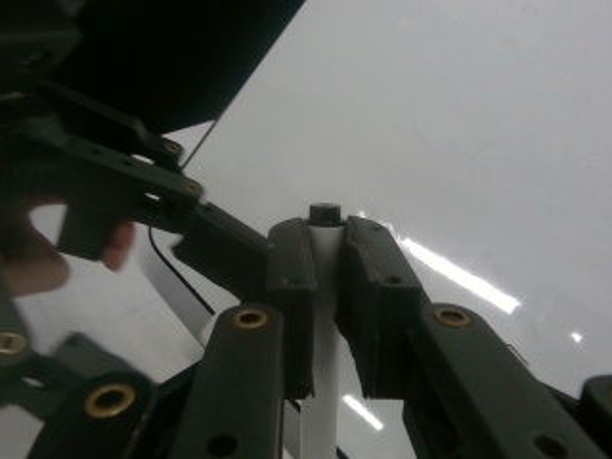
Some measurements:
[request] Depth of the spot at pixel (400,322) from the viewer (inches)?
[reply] It's 3.0 in away.
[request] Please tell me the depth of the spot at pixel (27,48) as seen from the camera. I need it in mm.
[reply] About 123 mm.
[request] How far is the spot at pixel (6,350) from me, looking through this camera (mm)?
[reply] 84 mm, roughly.
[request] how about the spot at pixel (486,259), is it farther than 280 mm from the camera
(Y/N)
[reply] N
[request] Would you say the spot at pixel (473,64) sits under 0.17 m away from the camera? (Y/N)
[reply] N
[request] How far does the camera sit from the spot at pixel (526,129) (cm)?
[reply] Close to 20.2 cm.
